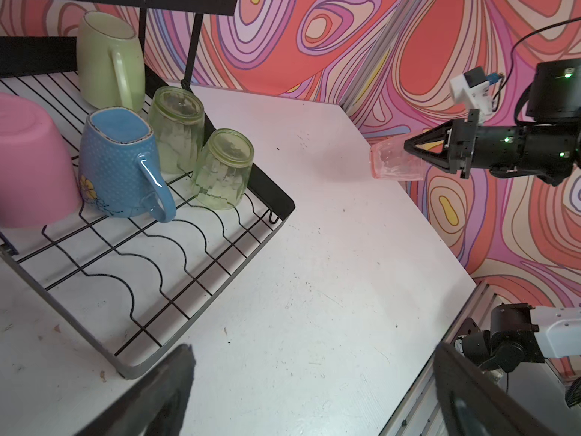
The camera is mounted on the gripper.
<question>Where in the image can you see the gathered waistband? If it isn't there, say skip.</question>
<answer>skip</answer>
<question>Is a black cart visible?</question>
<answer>no</answer>
